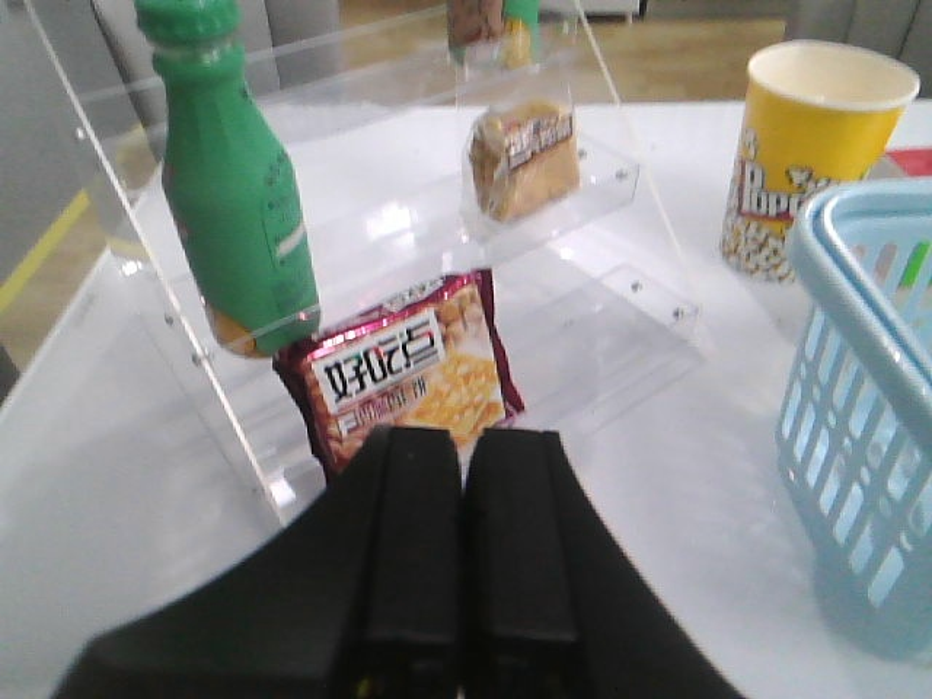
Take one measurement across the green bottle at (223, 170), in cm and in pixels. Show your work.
True size: about 6.2 cm
Opposite edges: (165, 190), (284, 150)
Size in pixels = sqrt((284 - 165)^2 + (190 - 150)^2) = 126 px
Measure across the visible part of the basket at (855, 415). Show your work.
True size: about 25.2 cm
Opposite edges: (854, 184), (854, 638)
Size in pixels = 638 - 184 = 454 px
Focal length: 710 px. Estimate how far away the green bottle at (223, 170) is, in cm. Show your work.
Distance = focal length * true size / size in pixels = 710 * 6.2 / 126 = 34.9 cm
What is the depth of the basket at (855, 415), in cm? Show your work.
Distance = focal length * true size / size in pixels = 710 * 25.2 / 454 = 39.4 cm
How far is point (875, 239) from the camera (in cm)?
41.4
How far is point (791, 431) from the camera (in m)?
0.457
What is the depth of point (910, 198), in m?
0.401
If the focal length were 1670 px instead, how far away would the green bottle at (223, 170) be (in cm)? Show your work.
Distance = focal length * true size / size in pixels = 1670 * 6.2 / 126 = 82.2 cm
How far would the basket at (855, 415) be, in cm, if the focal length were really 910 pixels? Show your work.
Distance = focal length * true size / size in pixels = 910 * 25.2 / 454 = 50.5 cm
